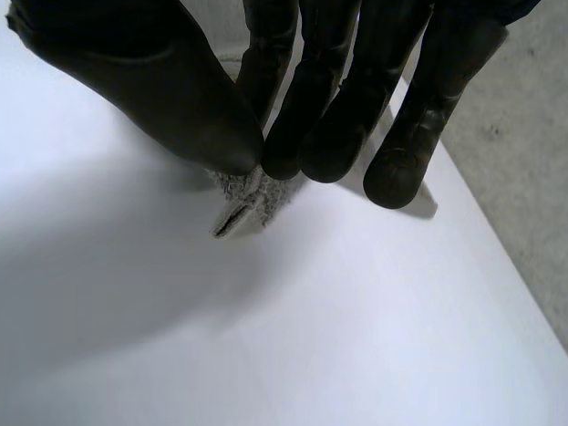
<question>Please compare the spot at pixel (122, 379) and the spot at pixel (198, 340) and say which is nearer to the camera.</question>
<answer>The spot at pixel (122, 379).</answer>
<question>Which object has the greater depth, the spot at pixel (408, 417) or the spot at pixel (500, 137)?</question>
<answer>The spot at pixel (500, 137).</answer>
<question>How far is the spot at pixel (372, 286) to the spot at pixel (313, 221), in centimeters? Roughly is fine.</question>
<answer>About 7 centimeters.</answer>
